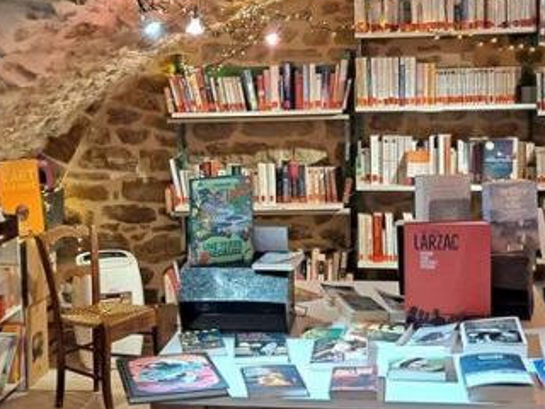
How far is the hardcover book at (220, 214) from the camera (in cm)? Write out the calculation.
Opposite edges: (220, 175), (220, 265)
Real size ≈ 33.1 cm
Size in pixels = 265 - 175 = 90 px
Focal length ≈ 860 px
Distance = focal length × real size / size in pixels = 860 × 33.1 / 90 = 316.3 cm
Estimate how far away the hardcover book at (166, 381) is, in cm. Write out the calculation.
Opposite edges: (121, 382), (221, 374)
Real size ≈ 29.3 cm
Size in pixels = √((221 - 121)² + (382 - 374)²) = 100 px
Distance = focal length × real size / size in pixels = 860 × 29.3 / 100 = 252.0 cm
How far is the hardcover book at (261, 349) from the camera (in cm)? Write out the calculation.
Opposite edges: (233, 347), (288, 347)
Real size ≈ 17.6 cm
Size in pixels = 288 - 233 = 55 px
Distance = focal length × real size / size in pixels = 860 × 17.6 / 55 = 275.2 cm
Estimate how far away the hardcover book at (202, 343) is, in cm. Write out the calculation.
Opposite edges: (180, 342), (225, 341)
Real size ≈ 14.9 cm
Size in pixels = √((225 - 180)² + (342 - 341)²) = 45 px
Distance = focal length × real size / size in pixels = 860 × 14.9 / 45 = 284.8 cm
